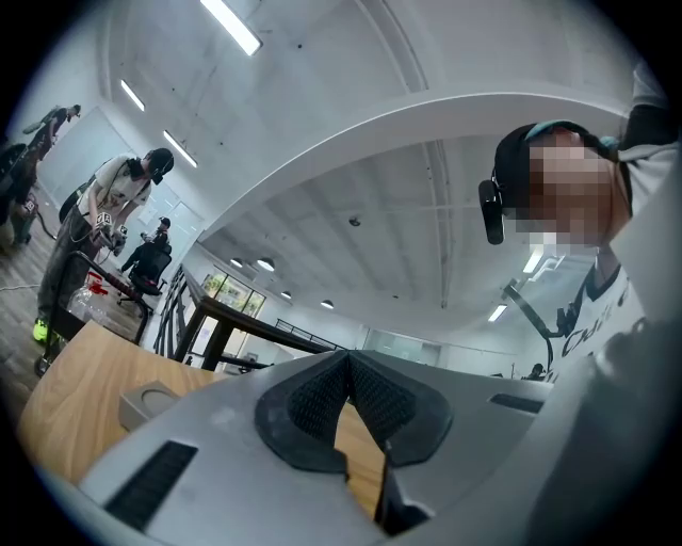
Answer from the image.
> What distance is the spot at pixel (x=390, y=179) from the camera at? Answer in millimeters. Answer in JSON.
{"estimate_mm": 2343}
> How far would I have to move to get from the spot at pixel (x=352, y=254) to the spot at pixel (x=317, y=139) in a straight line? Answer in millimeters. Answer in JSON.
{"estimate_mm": 2931}
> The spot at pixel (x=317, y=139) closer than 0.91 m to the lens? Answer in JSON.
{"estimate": false}
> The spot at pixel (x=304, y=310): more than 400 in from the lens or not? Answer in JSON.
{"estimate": false}
